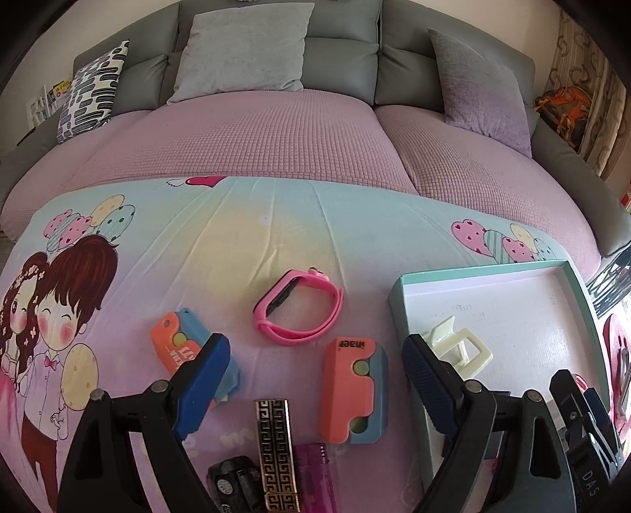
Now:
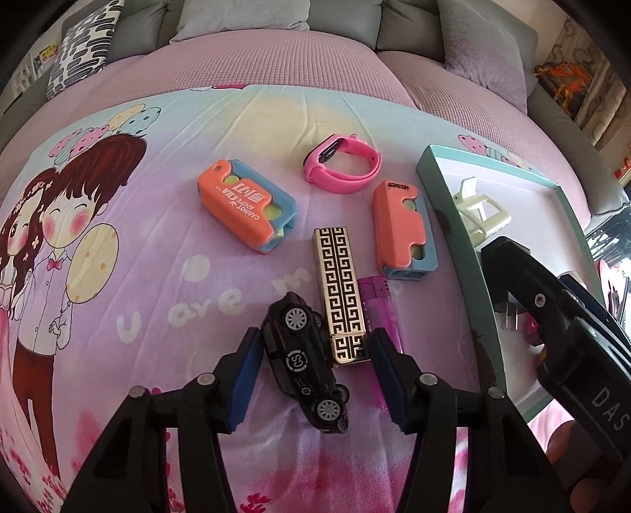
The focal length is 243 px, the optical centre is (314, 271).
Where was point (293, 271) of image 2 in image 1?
[238, 429]
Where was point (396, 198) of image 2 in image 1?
[345, 362]
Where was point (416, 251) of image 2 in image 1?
[359, 422]
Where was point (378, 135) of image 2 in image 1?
[349, 253]
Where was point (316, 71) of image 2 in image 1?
[298, 151]
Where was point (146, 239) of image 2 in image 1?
[118, 375]
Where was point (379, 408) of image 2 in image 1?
out of view
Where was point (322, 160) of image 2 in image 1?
[271, 309]
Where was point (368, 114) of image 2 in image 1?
[342, 218]
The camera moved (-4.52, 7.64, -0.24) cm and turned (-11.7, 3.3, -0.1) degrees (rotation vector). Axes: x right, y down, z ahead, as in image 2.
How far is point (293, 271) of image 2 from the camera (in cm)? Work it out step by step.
In image 1: (238, 429)
Lens distortion: too large to triangulate
Depth ≈ 14.6 cm
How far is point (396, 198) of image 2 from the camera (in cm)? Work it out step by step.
In image 1: (345, 362)
Lens distortion: too large to triangulate
Depth ≈ 15.4 cm
